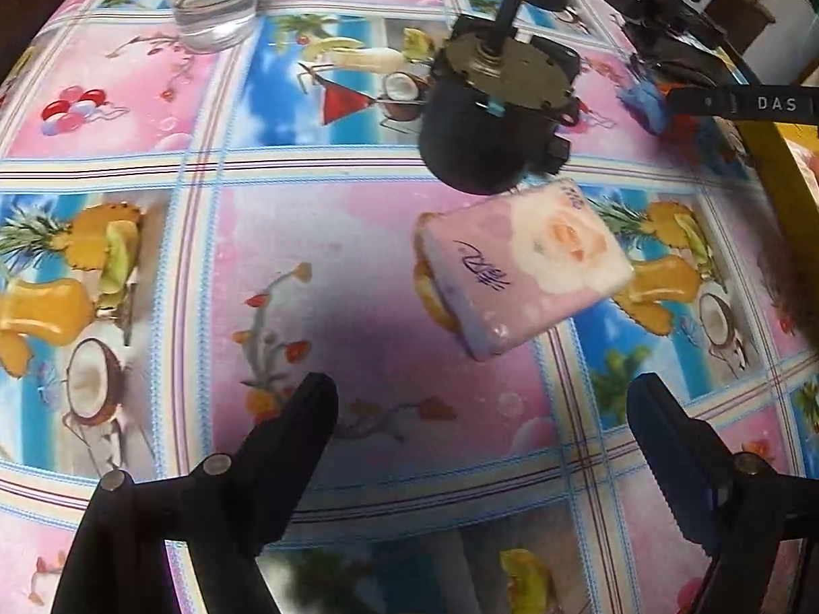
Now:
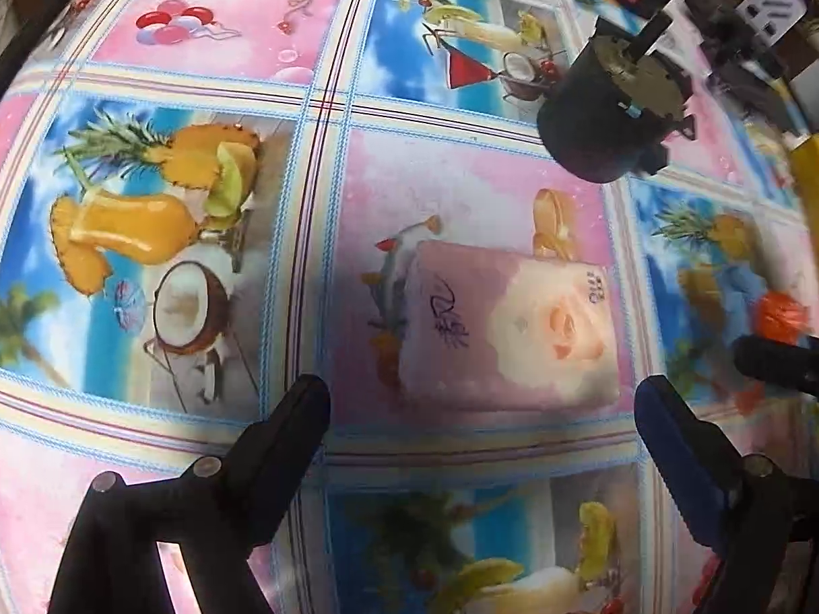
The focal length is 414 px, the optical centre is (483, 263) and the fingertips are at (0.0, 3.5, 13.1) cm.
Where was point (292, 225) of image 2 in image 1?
[170, 294]
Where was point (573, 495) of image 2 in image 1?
[489, 544]
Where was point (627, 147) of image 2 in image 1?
[506, 149]
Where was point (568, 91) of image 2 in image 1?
[434, 101]
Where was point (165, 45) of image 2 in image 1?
[64, 133]
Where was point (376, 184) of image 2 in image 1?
[246, 240]
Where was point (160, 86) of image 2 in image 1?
[61, 174]
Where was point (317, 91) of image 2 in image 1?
[193, 154]
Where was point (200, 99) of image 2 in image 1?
[94, 182]
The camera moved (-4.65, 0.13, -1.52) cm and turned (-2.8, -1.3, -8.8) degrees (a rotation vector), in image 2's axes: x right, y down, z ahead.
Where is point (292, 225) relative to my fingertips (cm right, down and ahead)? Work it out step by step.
Same point in image 1: (170, 294)
Lens distortion: too large to triangulate
Estimated depth ≈ 14.6 cm
Right of the camera ≈ -7.3 cm
Down from the camera ≈ -1.4 cm
Offset = (right, down, depth) − fingertips = (-7.3, -1.4, 14.6) − (0.0, 3.5, 13.1) = (-7.3, -4.9, 1.5) cm
Between the fingers? no
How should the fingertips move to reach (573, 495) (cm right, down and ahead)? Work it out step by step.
Same point in image 1: (489, 544)
Lens distortion: too large to triangulate
Estimated depth ≈ 14.6 cm
Right of the camera ≈ 3.7 cm
Down from the camera ≈ 9.4 cm
Offset = (right, down, depth) − fingertips = (3.7, 9.4, 14.6) − (0.0, 3.5, 13.1) = (3.7, 5.9, 1.5) cm
Between the fingers? no
